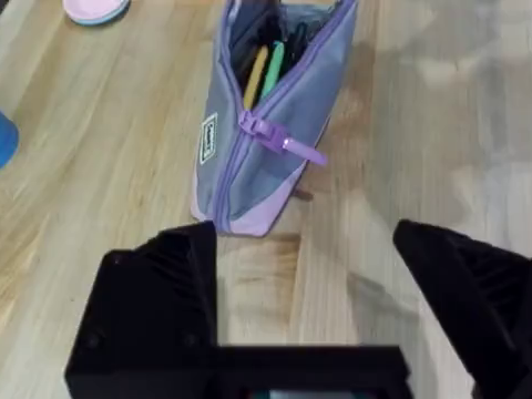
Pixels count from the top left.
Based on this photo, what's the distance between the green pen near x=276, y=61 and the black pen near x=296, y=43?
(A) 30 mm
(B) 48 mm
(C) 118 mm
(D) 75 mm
A
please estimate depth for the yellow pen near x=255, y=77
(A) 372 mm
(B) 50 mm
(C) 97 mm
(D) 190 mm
A
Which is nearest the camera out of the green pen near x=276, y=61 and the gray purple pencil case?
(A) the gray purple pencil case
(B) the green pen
A
